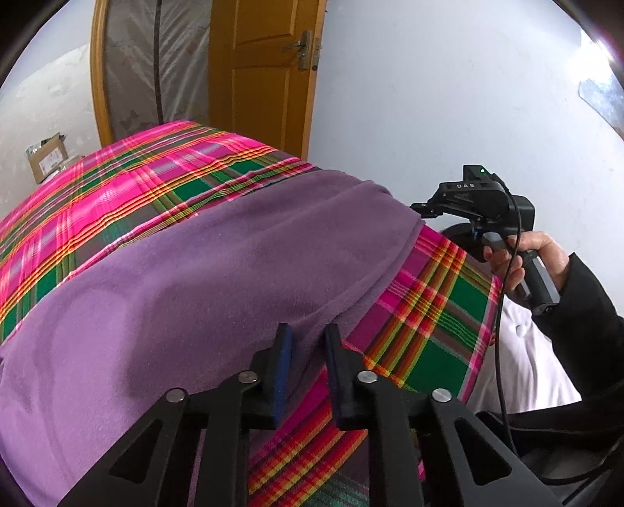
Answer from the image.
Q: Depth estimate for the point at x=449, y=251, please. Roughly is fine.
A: 206mm.
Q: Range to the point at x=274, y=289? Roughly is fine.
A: 140mm.
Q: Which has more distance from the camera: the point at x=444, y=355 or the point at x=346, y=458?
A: The point at x=444, y=355.
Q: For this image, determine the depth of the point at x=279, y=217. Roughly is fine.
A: 191mm.
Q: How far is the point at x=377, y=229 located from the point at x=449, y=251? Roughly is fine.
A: 80mm.
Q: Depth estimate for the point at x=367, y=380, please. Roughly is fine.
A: 73mm.
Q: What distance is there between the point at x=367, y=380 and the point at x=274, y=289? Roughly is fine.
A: 82mm.
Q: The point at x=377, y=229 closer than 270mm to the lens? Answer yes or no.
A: Yes.
